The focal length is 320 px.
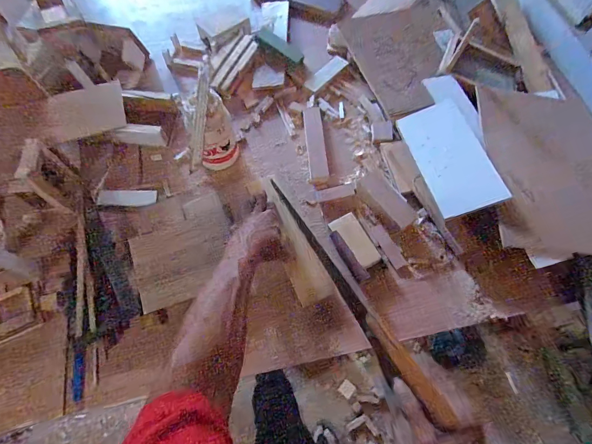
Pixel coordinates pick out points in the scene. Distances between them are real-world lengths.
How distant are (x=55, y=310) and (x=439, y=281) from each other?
64.0cm

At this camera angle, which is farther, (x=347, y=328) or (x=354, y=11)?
(x=354, y=11)

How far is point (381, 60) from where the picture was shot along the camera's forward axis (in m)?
0.74

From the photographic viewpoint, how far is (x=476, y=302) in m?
0.54

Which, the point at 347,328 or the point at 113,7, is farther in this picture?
the point at 113,7

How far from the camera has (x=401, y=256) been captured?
22.39 inches

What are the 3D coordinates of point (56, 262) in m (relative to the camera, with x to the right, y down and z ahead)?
(-0.415, 0.071, 0.564)

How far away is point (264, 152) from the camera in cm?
66.9

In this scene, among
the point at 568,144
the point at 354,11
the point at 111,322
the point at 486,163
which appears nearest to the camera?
the point at 111,322

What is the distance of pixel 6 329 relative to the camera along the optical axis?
1.666 ft

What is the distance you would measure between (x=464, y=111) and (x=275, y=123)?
37.9cm

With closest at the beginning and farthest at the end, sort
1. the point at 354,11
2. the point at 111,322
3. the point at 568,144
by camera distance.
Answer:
the point at 111,322, the point at 568,144, the point at 354,11

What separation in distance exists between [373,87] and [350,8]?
295 millimetres

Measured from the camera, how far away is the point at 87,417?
474 millimetres

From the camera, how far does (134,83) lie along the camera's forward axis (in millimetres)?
720

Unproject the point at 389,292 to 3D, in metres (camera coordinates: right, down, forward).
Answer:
(0.156, 0.118, 0.543)

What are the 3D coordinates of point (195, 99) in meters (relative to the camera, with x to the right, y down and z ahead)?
(-0.164, -0.201, 0.531)

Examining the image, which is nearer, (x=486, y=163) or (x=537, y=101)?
(x=486, y=163)

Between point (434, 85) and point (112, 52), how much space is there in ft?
2.20

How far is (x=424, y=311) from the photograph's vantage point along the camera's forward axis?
1.748 ft

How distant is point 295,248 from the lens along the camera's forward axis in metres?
0.55

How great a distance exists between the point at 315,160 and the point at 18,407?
0.63 m

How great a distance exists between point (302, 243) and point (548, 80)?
678mm
